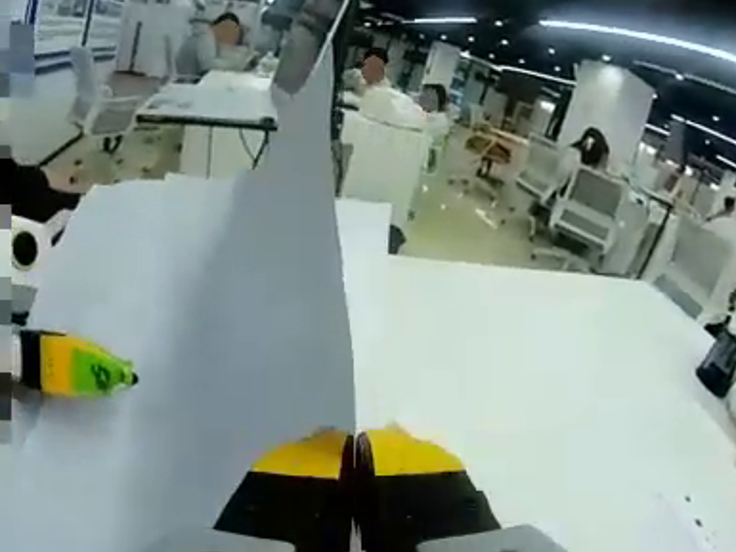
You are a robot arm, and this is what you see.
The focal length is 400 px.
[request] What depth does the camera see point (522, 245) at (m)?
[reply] around 3.18 metres
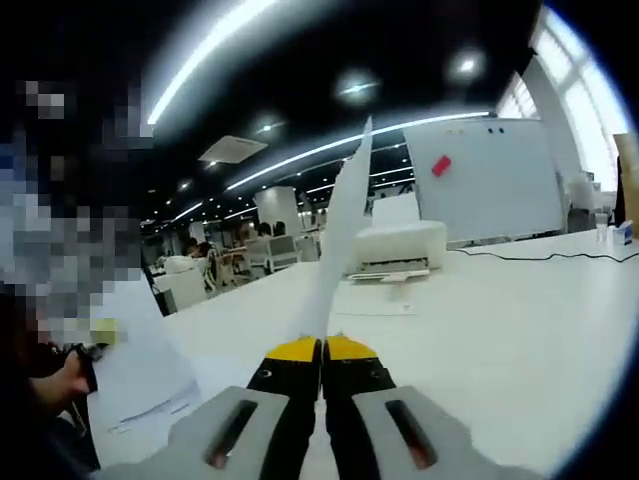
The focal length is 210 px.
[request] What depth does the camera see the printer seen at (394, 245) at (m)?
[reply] around 0.67 metres
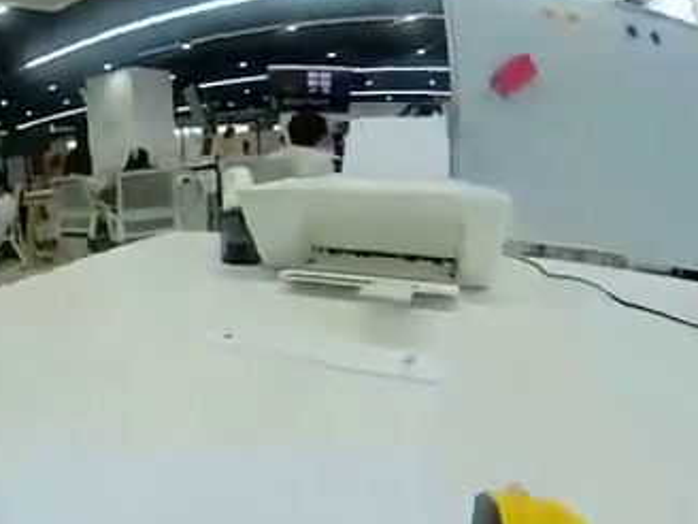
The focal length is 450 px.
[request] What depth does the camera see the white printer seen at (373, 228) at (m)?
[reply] around 0.69 metres
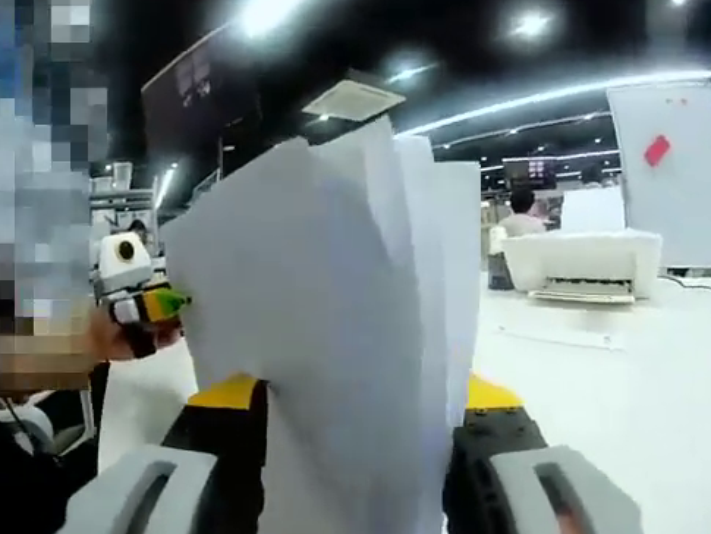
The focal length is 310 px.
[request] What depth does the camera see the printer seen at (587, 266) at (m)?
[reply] around 0.58 metres
